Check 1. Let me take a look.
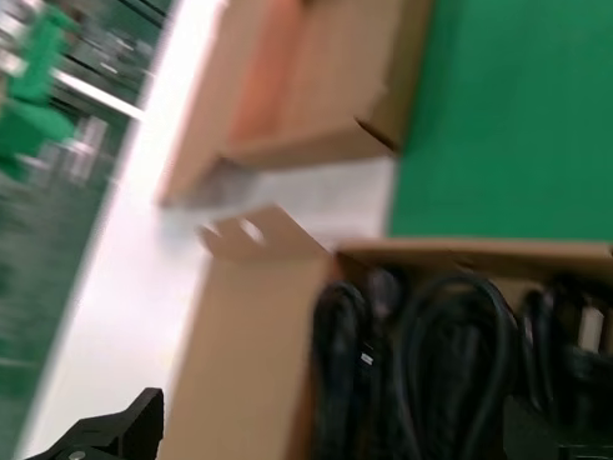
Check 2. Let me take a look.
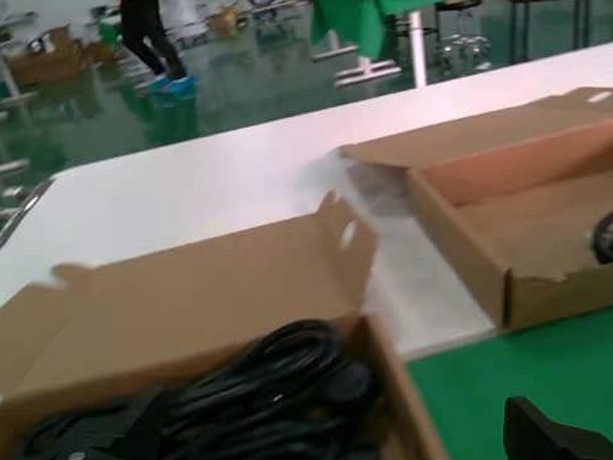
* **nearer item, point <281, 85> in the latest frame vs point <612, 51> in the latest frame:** point <612, 51> in the latest frame
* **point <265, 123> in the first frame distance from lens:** 20 inches
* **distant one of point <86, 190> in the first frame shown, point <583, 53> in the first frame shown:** point <86, 190> in the first frame shown
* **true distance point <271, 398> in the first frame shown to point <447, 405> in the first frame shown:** 6 inches
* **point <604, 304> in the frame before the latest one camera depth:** 9 inches
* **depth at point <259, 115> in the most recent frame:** 136 inches
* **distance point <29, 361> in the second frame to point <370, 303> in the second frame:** 10 inches
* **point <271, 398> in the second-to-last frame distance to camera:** 14 inches
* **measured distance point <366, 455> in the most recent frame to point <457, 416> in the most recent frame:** 3 inches
